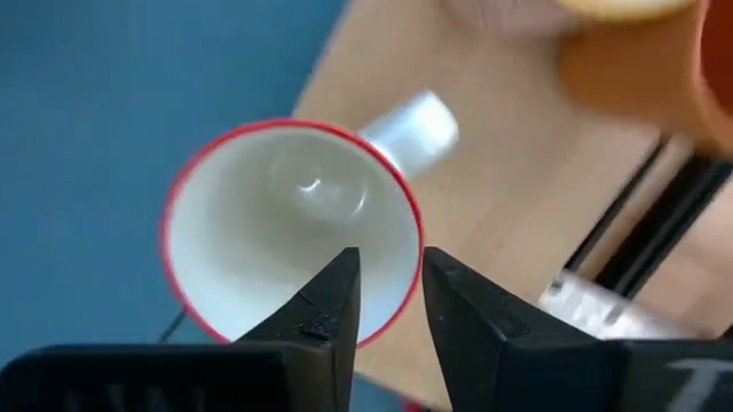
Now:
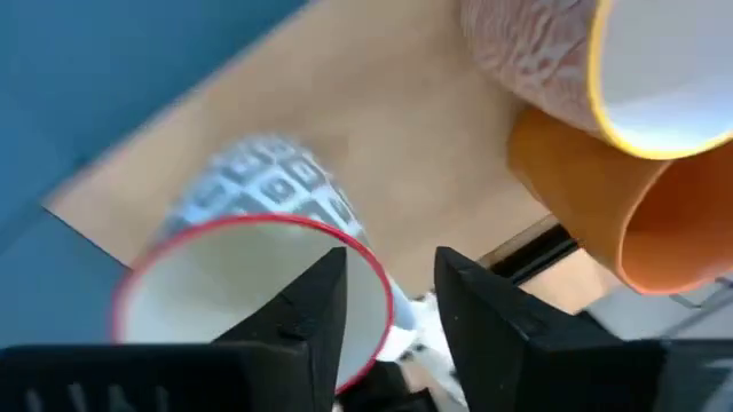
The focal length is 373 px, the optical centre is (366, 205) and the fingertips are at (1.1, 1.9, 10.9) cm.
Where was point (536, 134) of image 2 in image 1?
[576, 58]
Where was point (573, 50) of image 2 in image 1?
out of view
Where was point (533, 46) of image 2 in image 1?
out of view
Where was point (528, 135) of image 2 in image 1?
[573, 62]
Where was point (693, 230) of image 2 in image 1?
out of view
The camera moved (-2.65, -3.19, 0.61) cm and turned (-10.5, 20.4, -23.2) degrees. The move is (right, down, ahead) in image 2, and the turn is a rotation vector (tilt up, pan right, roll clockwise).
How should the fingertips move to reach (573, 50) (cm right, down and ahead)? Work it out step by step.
Match in image 1: out of view, so can't triangulate
Depth by eye ≈ 10.7 cm
Right of the camera = (x − centre x) × depth ÷ focal length = (573 − 366) × 10.7 ÷ 373 = 5.9 cm
Down from the camera = (y − centre y) × depth ÷ focal length = (50 − 205) × 10.7 ÷ 373 = -4.4 cm
From the fingertips = (right, down, depth) − fingertips = (5.9, -4.4, 10.7) − (1.1, 1.9, 10.9) = (4.8, -6.3, -0.2) cm
Between the fingers? no
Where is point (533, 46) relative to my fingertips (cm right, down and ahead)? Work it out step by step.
Match in image 1: out of view, so can't triangulate
Depth by eye ≈ 12.6 cm
Right of the camera = (x − centre x) × depth ÷ focal length = (533 − 366) × 12.6 ÷ 373 = 5.6 cm
Down from the camera = (y − centre y) × depth ÷ focal length = (46 − 205) × 12.6 ÷ 373 = -5.4 cm
From the fingertips = (right, down, depth) − fingertips = (5.6, -5.4, 12.6) − (1.1, 1.9, 10.9) = (4.5, -7.3, 1.7) cm
Between the fingers? no
